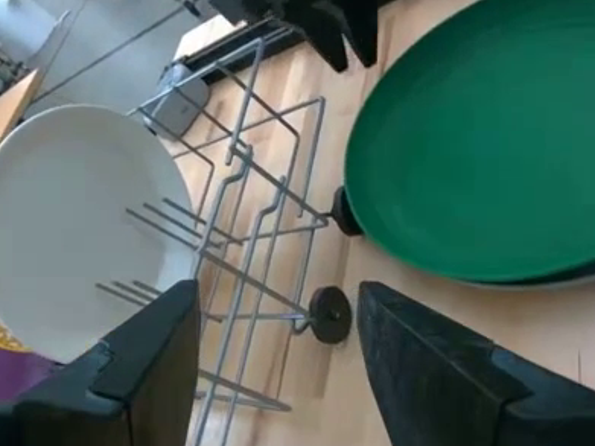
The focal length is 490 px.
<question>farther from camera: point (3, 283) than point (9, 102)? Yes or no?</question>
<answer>no</answer>
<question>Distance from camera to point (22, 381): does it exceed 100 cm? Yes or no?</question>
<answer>no</answer>
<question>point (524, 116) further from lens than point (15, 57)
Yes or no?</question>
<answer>no</answer>
